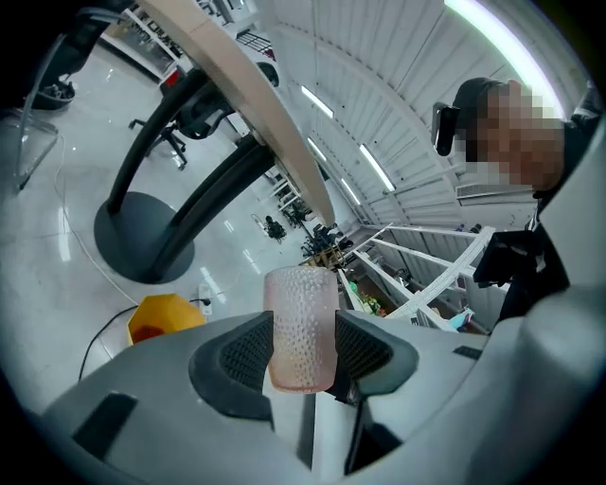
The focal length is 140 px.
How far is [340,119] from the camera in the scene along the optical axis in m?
3.144

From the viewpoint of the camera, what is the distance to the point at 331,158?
5196 mm

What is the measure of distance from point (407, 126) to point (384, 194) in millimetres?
1741

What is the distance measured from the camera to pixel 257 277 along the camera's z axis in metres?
1.214

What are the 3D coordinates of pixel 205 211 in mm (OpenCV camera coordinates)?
(-304, -99, 384)

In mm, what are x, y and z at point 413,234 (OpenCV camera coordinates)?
(1755, -151, 1982)

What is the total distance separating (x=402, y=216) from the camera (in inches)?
141.82

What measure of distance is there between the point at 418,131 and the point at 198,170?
9.967ft

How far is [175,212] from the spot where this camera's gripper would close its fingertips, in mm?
1118

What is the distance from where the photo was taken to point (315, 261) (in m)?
3.116

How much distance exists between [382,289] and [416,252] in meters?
1.021

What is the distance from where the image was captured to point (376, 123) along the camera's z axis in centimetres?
228.1

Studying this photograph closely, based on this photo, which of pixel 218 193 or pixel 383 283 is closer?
pixel 218 193

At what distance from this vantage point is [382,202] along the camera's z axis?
4.397 metres

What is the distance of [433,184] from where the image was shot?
2067 millimetres

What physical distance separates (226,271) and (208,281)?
193mm

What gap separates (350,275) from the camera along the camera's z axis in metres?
2.148

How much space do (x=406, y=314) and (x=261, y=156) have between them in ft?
4.176

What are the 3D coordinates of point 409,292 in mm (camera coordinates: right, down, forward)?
(878, 407, 1006)

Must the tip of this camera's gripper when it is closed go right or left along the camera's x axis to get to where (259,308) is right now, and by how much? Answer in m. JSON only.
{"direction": "left", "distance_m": 0.339}

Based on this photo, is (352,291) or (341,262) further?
(341,262)

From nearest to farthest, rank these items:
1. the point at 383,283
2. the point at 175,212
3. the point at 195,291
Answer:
the point at 195,291
the point at 175,212
the point at 383,283

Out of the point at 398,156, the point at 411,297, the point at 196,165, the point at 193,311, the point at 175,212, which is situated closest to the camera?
the point at 193,311

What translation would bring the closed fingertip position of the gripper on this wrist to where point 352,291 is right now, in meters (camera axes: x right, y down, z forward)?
(0.579, 0.529, 1.538)

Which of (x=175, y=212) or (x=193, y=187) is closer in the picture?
(x=175, y=212)

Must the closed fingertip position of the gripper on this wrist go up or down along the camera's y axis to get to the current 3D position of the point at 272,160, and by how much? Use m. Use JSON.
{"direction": "up", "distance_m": 0.285}

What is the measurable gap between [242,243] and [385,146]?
3.453 meters
